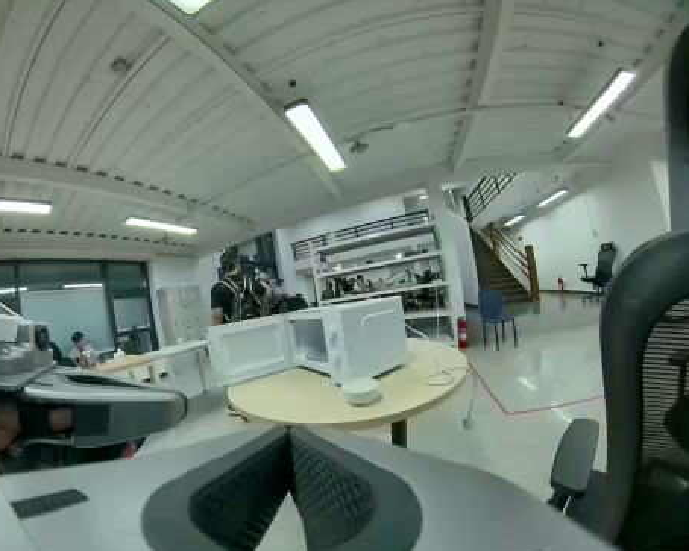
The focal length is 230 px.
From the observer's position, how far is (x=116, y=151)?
1504mm

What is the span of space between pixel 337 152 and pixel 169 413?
2.691 meters

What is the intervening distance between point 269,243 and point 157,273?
2.667 m

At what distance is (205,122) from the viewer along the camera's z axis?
1.784 meters

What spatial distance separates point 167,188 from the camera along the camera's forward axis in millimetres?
2501

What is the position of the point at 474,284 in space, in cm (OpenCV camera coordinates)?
(292.6, 14.2, 507.1)

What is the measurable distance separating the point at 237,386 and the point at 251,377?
0.085 meters

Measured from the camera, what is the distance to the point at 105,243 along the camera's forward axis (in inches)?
109.99

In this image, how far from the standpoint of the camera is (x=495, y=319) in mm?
3182

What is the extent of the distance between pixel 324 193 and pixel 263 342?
11.940ft

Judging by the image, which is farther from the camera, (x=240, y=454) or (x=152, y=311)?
(x=152, y=311)

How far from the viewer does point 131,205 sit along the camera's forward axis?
2437mm

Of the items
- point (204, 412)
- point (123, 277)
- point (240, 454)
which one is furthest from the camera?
point (123, 277)

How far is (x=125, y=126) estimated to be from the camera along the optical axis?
4.382ft

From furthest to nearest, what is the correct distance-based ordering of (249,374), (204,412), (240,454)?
(204,412) > (249,374) > (240,454)

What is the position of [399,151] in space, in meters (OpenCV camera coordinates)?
(0.832, -1.774, 3.222)

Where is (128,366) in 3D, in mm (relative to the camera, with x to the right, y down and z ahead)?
(-1972, 801, 1416)

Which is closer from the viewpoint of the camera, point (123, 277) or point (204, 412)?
point (204, 412)

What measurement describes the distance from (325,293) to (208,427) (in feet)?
9.078

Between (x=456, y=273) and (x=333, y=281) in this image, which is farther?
(x=333, y=281)

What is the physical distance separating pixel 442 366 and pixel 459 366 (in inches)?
2.24

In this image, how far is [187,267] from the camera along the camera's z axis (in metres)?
4.390

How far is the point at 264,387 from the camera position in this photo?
0.738m
